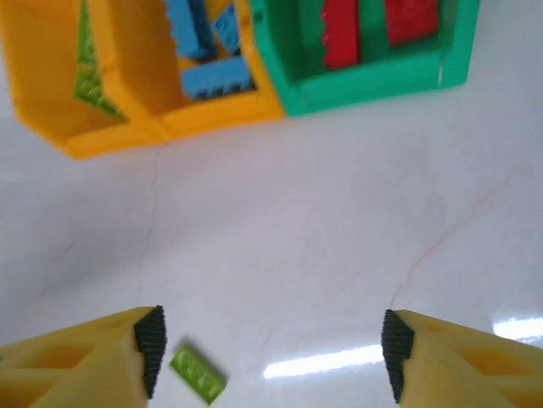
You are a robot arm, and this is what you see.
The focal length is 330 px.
If the lime green lego located at [204, 378] slid into the red lego located at [338, 37], which way would the red lego located at [338, 37] get knocked from the camera's view, left or right?
A) left
B) right
B
A guess about which side of the lime green lego located at [204, 378] the red lego located at [338, 37] is on turned out incorrect. Which side was guessed, right or left?
A) right
B) left
B
